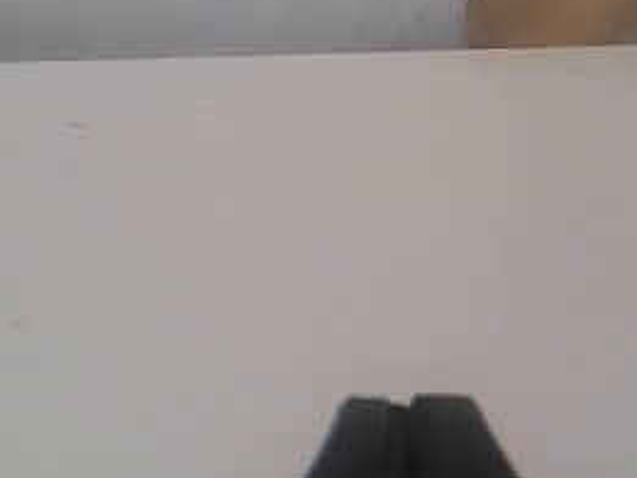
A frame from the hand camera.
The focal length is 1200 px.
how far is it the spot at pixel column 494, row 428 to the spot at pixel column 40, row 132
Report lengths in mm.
Best guess: 378 mm.

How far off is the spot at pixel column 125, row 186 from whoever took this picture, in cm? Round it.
62 cm.

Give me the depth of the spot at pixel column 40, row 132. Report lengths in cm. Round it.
70 cm.

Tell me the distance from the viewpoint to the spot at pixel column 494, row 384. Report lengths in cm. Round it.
Maybe 44 cm.

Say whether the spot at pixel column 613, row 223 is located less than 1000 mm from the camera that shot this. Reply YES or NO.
YES

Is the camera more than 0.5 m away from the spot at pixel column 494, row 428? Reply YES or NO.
NO

